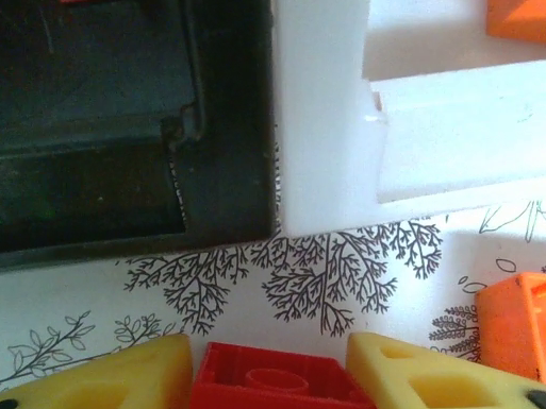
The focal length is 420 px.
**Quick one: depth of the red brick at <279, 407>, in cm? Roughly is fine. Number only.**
7

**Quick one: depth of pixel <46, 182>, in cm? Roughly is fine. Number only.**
6

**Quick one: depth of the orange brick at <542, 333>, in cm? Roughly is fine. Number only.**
9

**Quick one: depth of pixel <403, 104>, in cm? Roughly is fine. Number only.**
6

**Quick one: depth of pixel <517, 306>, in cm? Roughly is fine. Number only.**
9

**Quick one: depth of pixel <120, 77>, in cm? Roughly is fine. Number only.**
10

